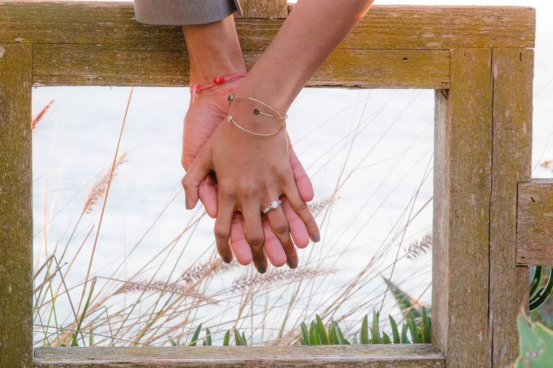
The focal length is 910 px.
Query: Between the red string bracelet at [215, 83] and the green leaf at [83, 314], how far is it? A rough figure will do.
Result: About 0.42 m
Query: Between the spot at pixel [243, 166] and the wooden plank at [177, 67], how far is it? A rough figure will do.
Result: About 0.17 m
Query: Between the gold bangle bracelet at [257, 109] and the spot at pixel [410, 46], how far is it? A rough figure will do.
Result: About 0.22 m
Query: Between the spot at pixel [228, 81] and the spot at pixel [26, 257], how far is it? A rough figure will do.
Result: About 0.32 m
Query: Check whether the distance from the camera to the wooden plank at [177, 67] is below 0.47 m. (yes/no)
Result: No
